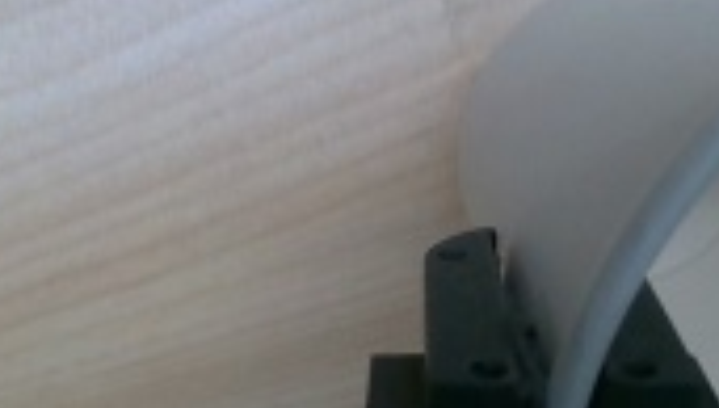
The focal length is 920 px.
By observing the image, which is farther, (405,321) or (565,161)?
(405,321)

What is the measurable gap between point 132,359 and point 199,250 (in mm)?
28

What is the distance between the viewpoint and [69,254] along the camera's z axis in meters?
0.195

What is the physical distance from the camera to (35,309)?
0.197 m

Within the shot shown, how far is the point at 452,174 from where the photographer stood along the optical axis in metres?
0.193

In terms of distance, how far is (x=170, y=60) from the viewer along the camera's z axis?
0.191 m

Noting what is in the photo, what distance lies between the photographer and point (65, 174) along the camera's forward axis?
7.60 inches

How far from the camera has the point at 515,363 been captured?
0.080m

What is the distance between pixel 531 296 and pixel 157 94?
0.119 metres

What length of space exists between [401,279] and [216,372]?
4.5 cm

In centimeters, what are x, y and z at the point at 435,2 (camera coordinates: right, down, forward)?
(1.6, -4.1, 19.0)

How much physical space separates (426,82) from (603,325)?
0.400ft

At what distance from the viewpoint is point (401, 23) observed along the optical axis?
0.624ft

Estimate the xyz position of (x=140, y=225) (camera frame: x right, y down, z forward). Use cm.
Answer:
(-4.5, 0.5, 19.4)

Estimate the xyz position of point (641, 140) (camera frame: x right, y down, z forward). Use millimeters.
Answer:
(25, -6, 81)

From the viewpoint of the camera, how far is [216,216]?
0.637 ft

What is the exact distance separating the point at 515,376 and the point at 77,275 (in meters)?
0.138

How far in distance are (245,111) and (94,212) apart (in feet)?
0.124

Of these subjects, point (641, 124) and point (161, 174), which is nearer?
point (641, 124)

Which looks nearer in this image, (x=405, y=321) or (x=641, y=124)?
(x=641, y=124)

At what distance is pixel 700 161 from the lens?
7.1cm
